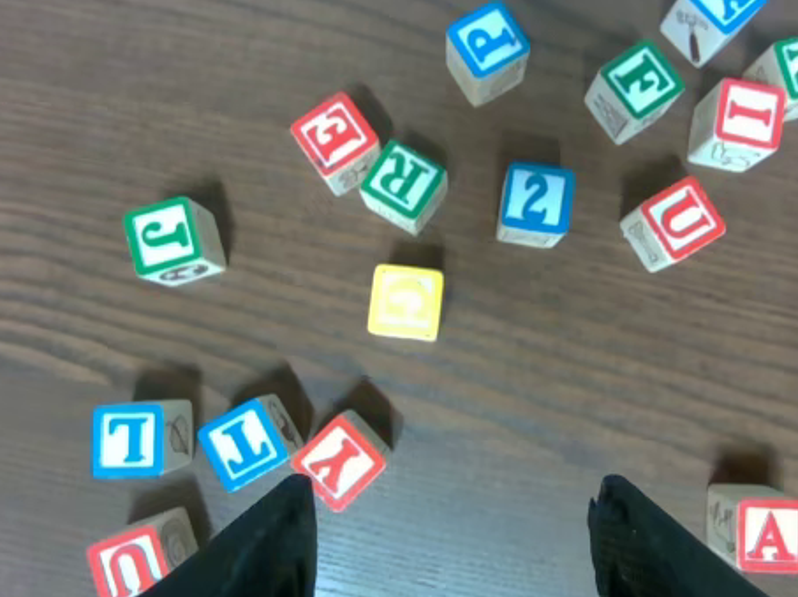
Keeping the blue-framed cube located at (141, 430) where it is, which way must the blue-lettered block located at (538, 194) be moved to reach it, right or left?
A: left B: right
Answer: A
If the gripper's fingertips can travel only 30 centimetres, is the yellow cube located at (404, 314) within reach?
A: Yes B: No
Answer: A
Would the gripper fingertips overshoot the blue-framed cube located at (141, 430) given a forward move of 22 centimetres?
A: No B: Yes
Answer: B
